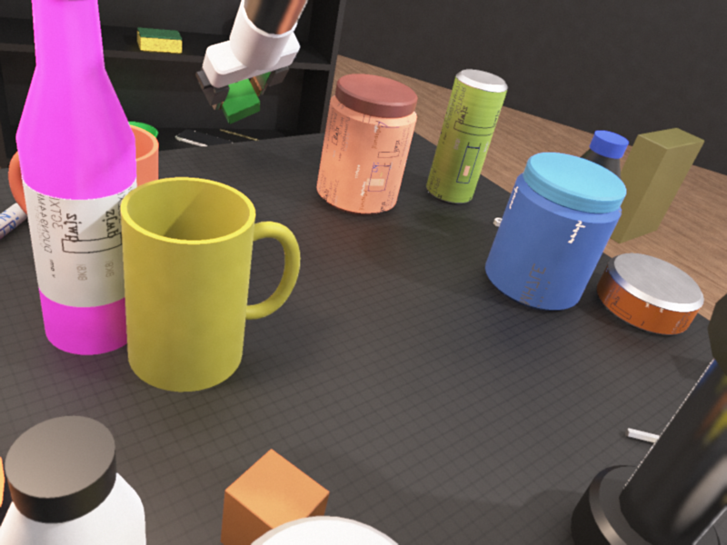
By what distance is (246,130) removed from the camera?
6.628ft

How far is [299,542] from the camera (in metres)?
0.18

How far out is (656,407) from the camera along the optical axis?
453 mm

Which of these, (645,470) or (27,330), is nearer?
(645,470)

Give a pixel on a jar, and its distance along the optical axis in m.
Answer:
(366,143), 0.559 m

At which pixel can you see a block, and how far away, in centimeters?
(269,500), 28.3 centimeters

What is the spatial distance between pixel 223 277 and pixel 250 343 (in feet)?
0.32

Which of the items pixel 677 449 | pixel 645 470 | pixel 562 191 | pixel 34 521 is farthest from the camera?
pixel 562 191

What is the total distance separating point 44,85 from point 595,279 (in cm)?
49.1

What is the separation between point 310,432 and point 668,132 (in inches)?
100.29

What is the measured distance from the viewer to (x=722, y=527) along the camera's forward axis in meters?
0.37

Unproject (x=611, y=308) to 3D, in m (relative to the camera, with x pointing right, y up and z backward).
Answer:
(0.221, -0.032, -0.540)

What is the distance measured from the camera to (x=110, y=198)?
0.34 meters

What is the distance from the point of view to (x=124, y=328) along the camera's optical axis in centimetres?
39.8

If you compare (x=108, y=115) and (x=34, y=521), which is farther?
(x=108, y=115)

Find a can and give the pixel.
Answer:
[649,293]

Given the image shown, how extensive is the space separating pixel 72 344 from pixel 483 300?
1.060ft

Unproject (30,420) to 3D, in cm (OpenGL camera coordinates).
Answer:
(-19.0, -8.4, -34.5)

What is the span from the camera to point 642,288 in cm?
52.3

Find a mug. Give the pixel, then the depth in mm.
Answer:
(193,280), 334 mm

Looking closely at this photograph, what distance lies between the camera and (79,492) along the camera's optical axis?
17.6 centimetres
